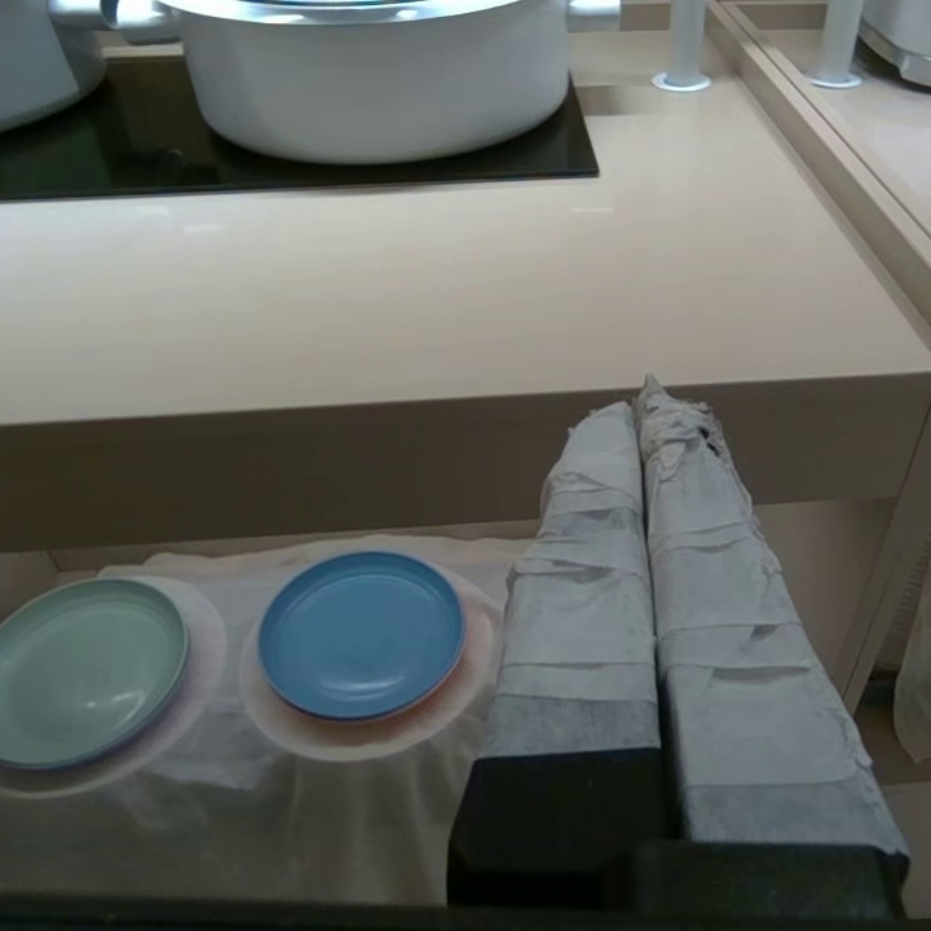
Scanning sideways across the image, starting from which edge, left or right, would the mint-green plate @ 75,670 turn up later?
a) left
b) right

b) right

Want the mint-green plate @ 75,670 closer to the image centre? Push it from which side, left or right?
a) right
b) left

b) left

